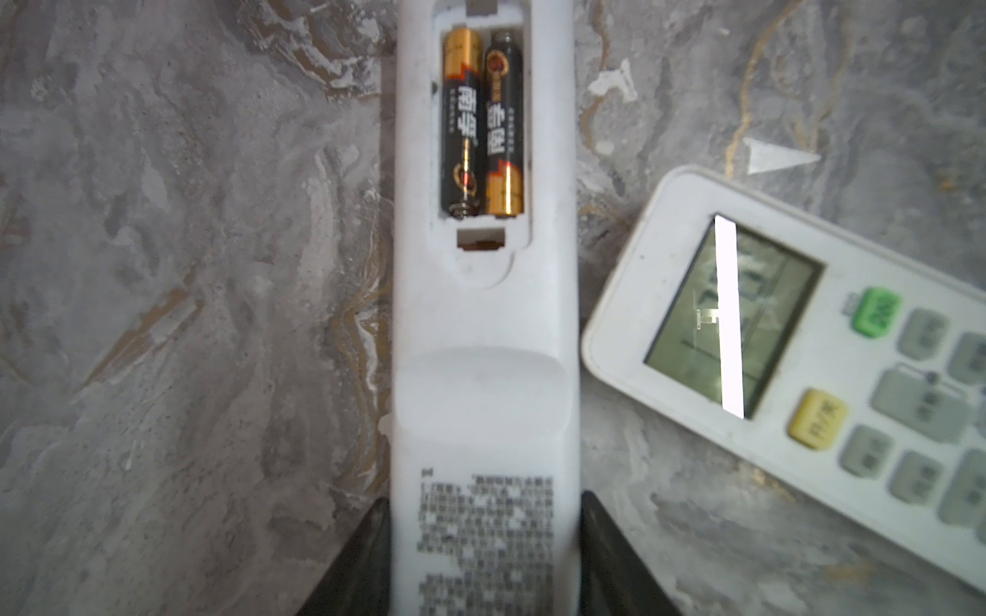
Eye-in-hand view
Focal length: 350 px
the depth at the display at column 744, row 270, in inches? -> 3
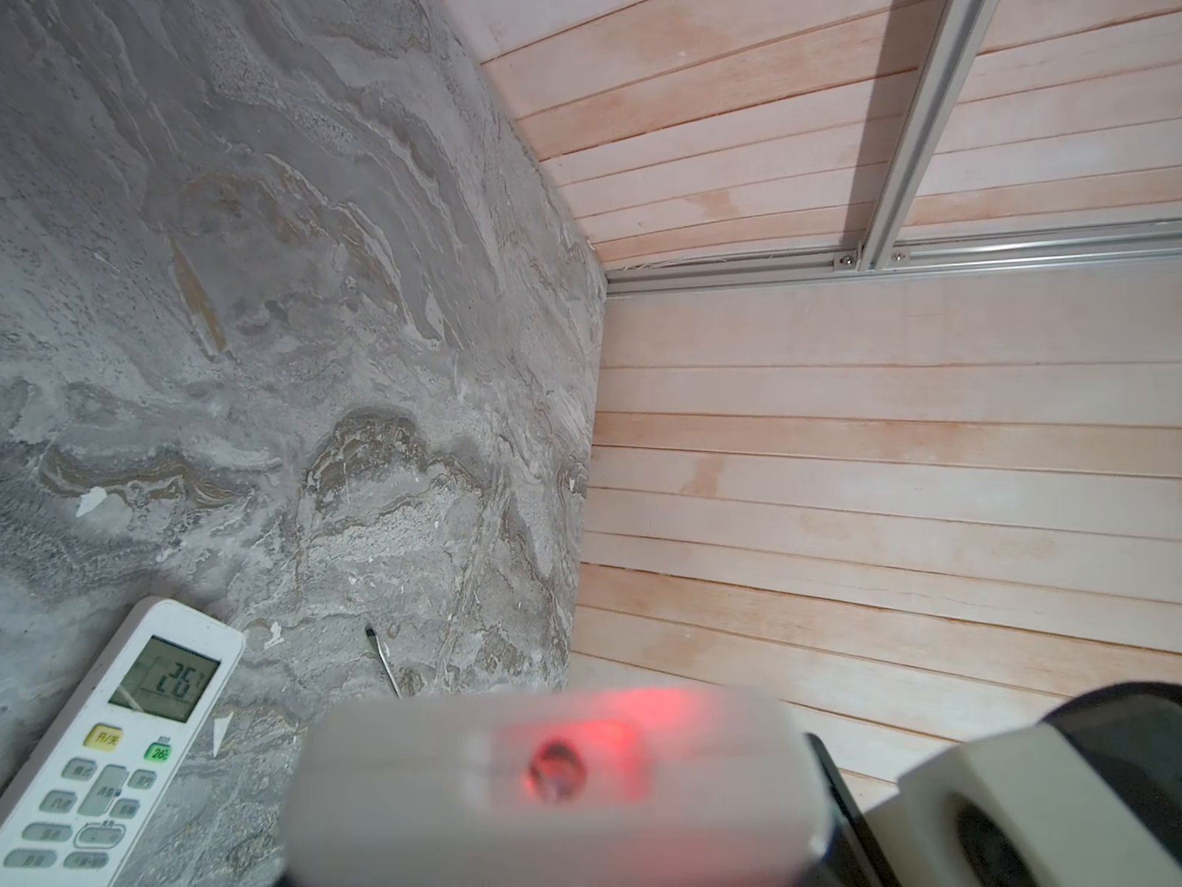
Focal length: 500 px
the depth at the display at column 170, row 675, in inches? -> 9
